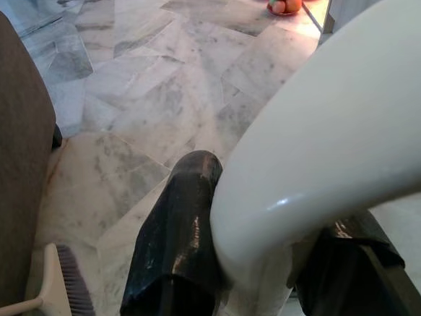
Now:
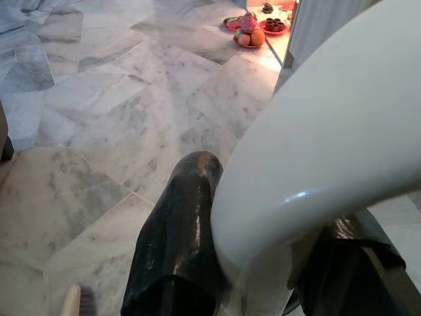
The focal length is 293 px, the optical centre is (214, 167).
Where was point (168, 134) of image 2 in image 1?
[204, 113]
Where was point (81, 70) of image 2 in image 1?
[116, 55]
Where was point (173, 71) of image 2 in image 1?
[206, 48]
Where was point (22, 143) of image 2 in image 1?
[69, 130]
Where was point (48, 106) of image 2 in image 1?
[89, 93]
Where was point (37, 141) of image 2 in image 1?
[81, 127]
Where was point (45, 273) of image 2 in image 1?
[98, 249]
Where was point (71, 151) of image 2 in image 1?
[113, 135]
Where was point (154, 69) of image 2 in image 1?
[187, 48]
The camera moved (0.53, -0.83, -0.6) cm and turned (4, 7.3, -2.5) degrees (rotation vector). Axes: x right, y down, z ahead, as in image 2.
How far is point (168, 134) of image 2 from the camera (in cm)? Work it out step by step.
Same point in image 1: (204, 113)
Lens distortion: small
Corrected for the turn = (204, 113) rotated by (-4, -7.3, 2.5) degrees = (168, 132)
Parallax in y = 132 − 134 = -2 px, too small to triangulate
Depth by eye ≈ 109.9 cm
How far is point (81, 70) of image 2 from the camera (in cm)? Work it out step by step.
Same point in image 1: (116, 55)
Lens distortion: small
Corrected for the turn = (116, 55) rotated by (-4, -7.3, 2.5) degrees = (80, 68)
Parallax in y = 68 − 70 = -2 px, too small to triangulate
Depth by eye ≈ 132.9 cm
